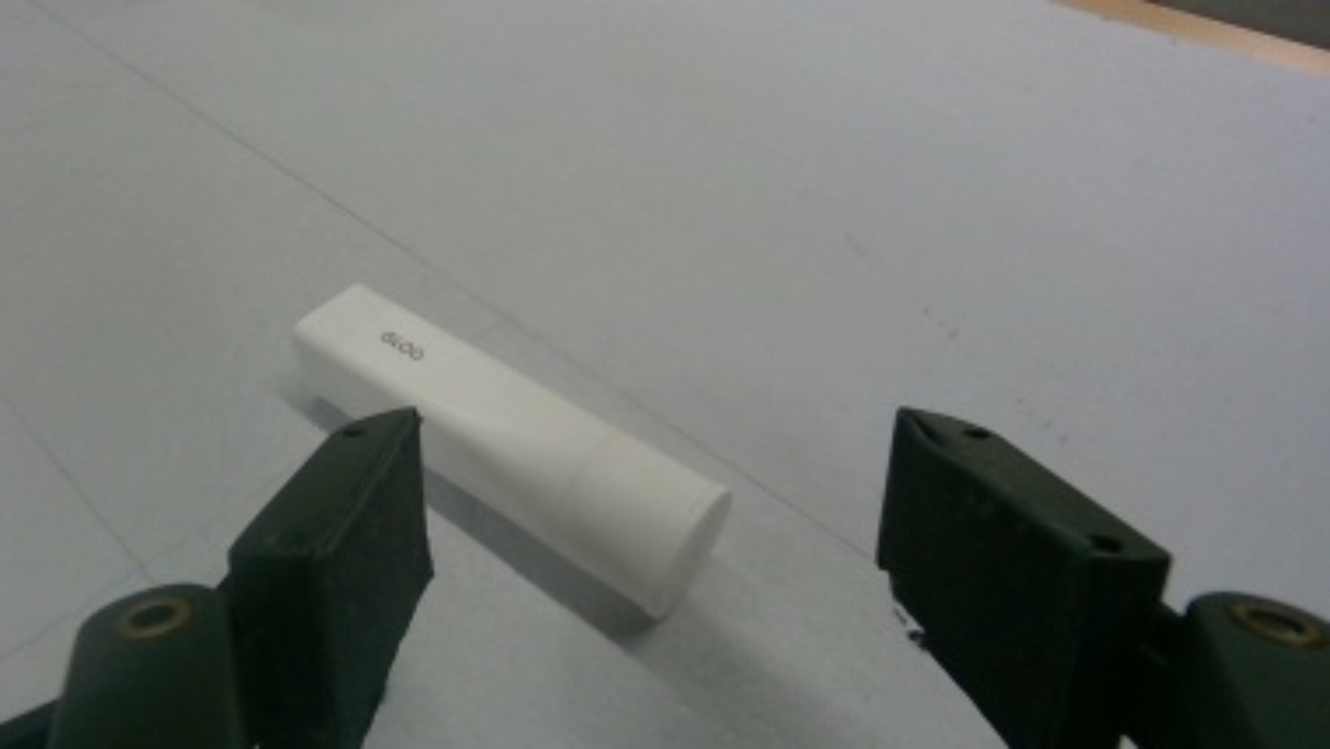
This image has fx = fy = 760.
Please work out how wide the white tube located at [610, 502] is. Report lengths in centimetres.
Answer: Around 2.3 cm, I'd say.
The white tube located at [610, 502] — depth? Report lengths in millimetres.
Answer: About 124 mm.
